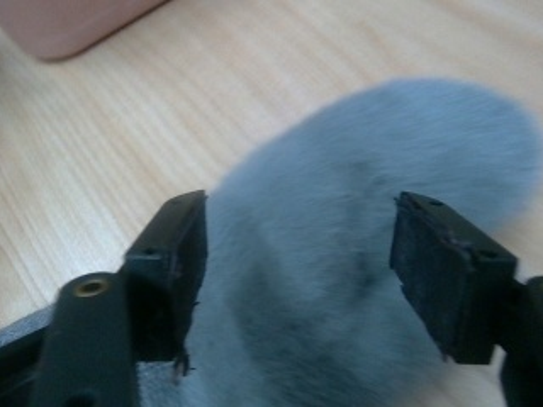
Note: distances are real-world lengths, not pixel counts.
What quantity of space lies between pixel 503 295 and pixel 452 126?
0.267ft

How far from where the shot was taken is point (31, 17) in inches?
7.67

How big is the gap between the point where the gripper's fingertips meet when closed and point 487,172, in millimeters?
78

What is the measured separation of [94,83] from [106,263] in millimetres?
114

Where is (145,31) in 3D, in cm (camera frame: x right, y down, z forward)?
(-7.9, -10.8, 22.8)

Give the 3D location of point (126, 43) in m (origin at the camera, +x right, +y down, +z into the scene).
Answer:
(-0.090, -0.099, 0.225)

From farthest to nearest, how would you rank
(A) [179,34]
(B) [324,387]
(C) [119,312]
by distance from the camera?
(A) [179,34]
(B) [324,387]
(C) [119,312]

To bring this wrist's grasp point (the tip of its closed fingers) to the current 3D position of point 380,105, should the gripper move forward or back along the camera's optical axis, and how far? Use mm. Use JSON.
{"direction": "forward", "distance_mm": 21}

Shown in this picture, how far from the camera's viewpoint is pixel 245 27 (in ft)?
0.72

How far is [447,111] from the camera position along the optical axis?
0.13 metres

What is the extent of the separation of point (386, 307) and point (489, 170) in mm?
71

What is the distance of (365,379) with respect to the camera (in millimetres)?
99

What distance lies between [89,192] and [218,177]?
0.06 m

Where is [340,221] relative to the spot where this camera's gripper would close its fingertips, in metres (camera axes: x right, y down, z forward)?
(0.013, -0.003, -0.008)

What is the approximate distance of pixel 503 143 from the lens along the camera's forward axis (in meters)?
0.14

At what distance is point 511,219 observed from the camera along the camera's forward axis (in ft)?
0.49

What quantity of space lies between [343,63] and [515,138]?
0.09m

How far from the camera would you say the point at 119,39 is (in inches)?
8.94

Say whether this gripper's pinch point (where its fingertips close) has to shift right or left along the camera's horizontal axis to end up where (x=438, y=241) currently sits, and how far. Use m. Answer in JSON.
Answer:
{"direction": "right", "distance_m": 0.029}

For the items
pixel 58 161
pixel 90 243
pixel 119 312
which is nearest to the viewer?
pixel 119 312

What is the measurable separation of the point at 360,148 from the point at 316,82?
0.299 ft

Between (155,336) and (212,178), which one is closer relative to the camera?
(155,336)

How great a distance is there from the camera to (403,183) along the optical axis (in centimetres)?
11.1

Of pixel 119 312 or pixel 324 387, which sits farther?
pixel 324 387

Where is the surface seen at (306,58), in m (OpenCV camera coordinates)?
(0.019, -0.080, 0.203)

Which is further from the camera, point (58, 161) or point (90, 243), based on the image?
point (58, 161)

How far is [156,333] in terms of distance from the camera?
7.3 cm
